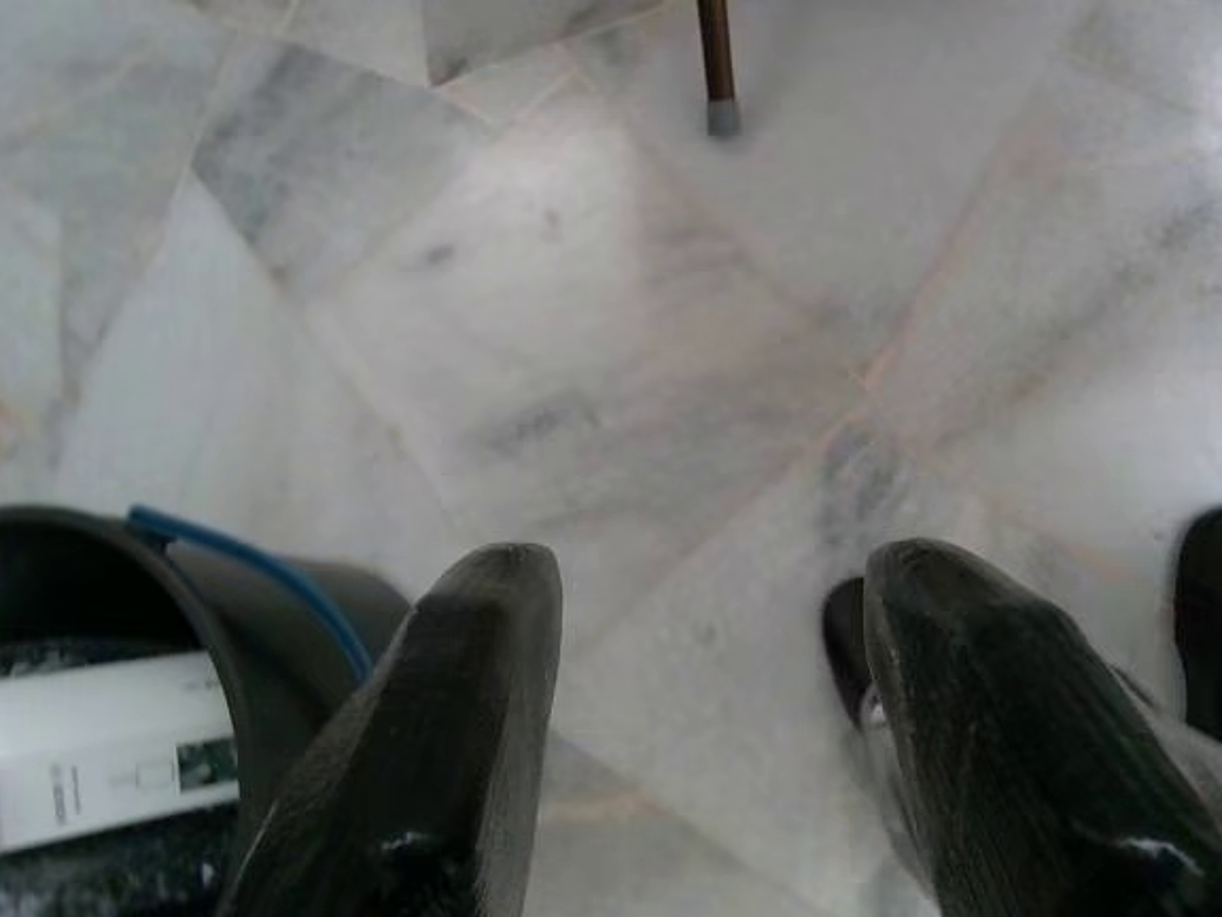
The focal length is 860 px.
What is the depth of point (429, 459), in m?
0.708
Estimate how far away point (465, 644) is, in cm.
7.2
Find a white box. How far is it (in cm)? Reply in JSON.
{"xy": [77, 752], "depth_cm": 53.9}
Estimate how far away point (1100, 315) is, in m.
0.607
